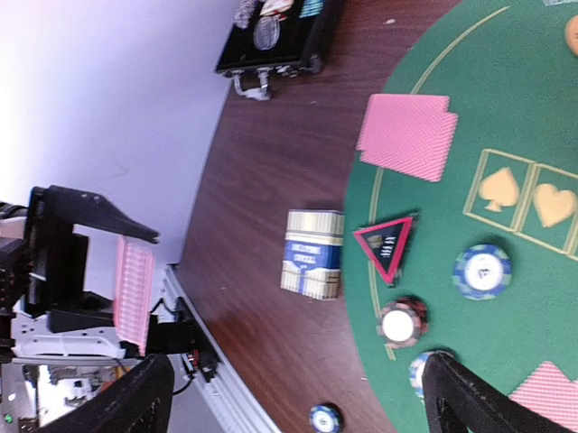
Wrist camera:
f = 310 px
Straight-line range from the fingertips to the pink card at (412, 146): 23.0cm.
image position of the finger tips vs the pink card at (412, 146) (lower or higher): Lower.
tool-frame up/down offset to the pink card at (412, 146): Up 3.9cm.
